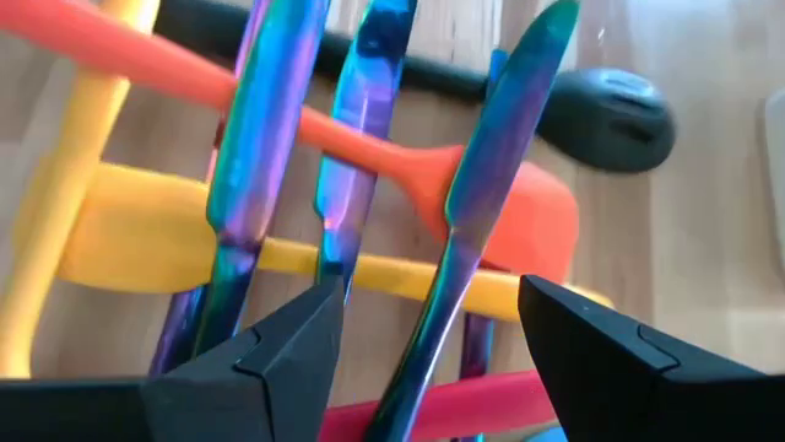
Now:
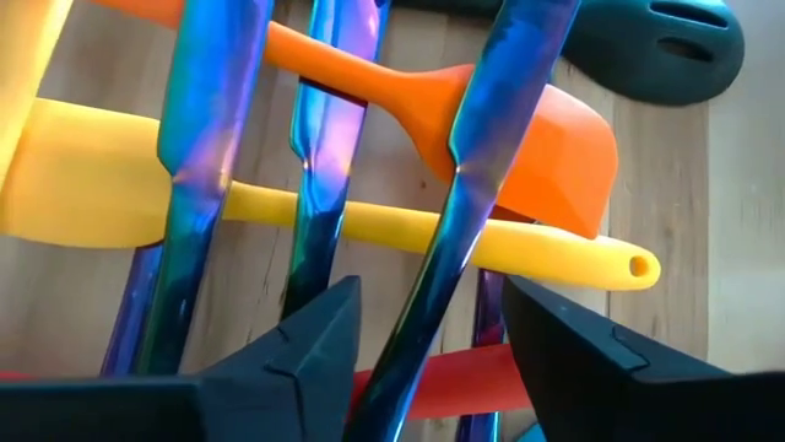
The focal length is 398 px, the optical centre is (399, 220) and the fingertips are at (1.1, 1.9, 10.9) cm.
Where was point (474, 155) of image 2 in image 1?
[465, 221]
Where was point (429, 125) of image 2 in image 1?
[428, 194]
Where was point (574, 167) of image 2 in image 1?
[544, 229]
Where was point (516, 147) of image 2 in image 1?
[499, 212]
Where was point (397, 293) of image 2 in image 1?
[396, 335]
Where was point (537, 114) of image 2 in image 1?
[515, 185]
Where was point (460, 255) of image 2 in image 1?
[454, 300]
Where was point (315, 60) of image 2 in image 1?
[336, 138]
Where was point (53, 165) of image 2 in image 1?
[111, 219]
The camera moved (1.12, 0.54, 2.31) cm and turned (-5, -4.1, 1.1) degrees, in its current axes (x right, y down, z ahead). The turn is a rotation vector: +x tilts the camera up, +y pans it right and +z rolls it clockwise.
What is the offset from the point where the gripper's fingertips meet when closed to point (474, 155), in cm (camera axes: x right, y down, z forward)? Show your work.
Match in image 1: (465, 221)
Lens distortion: small
Without the rotation = (465, 221) rotated by (5, 4.1, -1.1) degrees = (495, 184)
Shift in y = 184 - 155 = 29 px
Pixels from centre = 184 - 220 = -36 px
Depth = (focal length × move down - pixels from centre × move ahead) / shift = (398 × 0.54 - (-36) × 2.31) / 29 = (214.92 - (-83.16)) / 29 = 298.08 / 29 = 10.3 cm
Right of the camera = (x - centre x) × depth / focal length = (474 - 399) × 10.3 / 398 = 1.9 cm
Down from the camera = (y - centre y) × depth / focal length = (155 - 220) × 10.3 / 398 = -1.7 cm
From the fingertips = (right, down, depth) - fingertips = (1.9, -1.7, 10.3) - (1.1, 1.9, 10.9) = (0.8, -3.6, -0.6) cm
Between the fingers? no
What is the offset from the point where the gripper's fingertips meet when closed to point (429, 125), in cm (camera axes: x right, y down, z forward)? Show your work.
Match in image 1: (428, 194)
Lens distortion: small
Without the rotation = (428, 194) rotated by (5, 4.1, -1.1) degrees = (456, 158)
Shift in y = 158 - 125 = 33 px
Pixels from centre = 158 - 220 = -62 px
Depth = (focal length × move down - pixels from centre × move ahead) / shift = (398 × 0.54 - (-62) × 2.31) / 33 = (214.92 - (-143.22)) / 33 = 358.14 / 33 = 10.9 cm
Right of the camera = (x - centre x) × depth / focal length = (429 - 399) × 10.9 / 398 = 0.8 cm
Down from the camera = (y - centre y) × depth / focal length = (125 - 220) × 10.9 / 398 = -2.6 cm
From the fingertips = (right, down, depth) - fingertips = (0.8, -2.6, 10.9) - (1.1, 1.9, 10.9) = (-0.3, -4.5, 0.0) cm
Between the fingers? no
